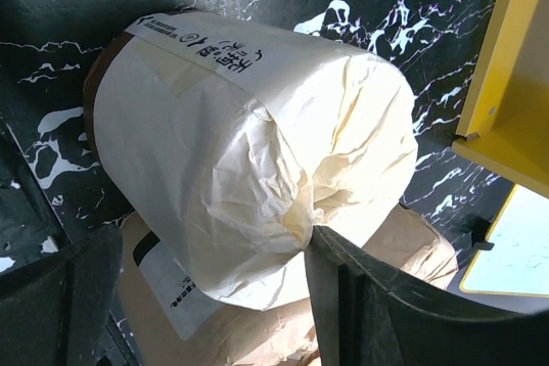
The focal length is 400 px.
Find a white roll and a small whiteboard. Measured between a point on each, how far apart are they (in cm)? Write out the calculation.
White roll: at (246, 134), depth ≈ 11.4 cm
Small whiteboard: at (523, 264), depth ≈ 64.3 cm
Difference across the image ≈ 48.5 cm
Depth difference = 64.3 - 11.4 = 52.9 cm
Straight-line distance = √(difference across the image² + depth difference²) = √(48.5² + 52.9²) = 71.8 cm
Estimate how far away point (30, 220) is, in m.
0.218
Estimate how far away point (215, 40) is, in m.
0.146
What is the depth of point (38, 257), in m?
0.233
